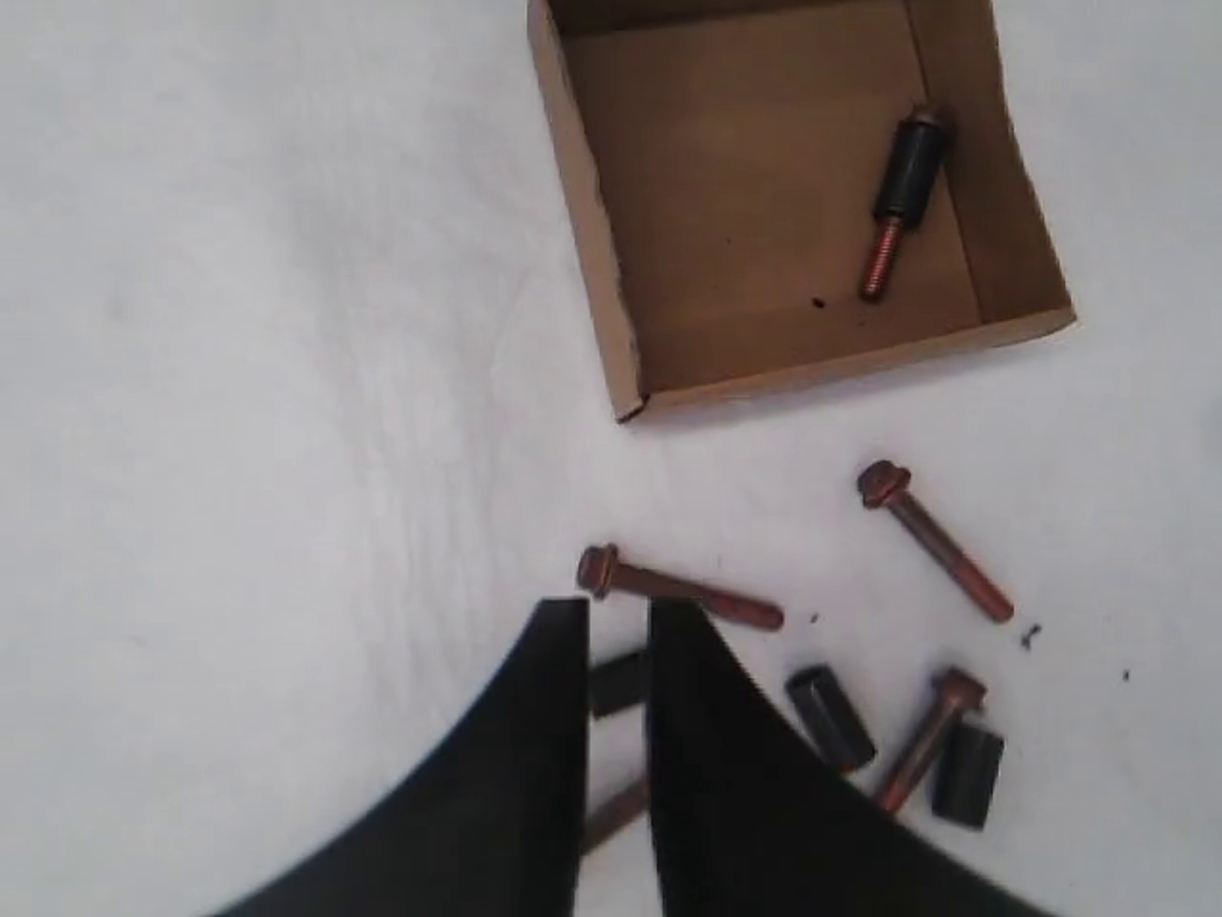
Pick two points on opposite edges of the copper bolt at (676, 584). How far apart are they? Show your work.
Physical size ≈ 6.7 cm
Endpoints: (580, 566), (775, 604)
Apparent size = √((775 - 580)² + (604 - 566)²) = 199 px
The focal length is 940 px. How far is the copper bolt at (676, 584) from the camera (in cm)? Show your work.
Distance = focal length · physical size / apparent size = 940 · 6.7 / 199 = 31.6 cm
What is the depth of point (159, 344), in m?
0.31
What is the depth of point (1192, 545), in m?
0.36
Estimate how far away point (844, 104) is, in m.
0.36
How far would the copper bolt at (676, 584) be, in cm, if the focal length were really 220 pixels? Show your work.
Distance = focal length · physical size / apparent size = 220 · 6.7 / 199 = 7.4 cm
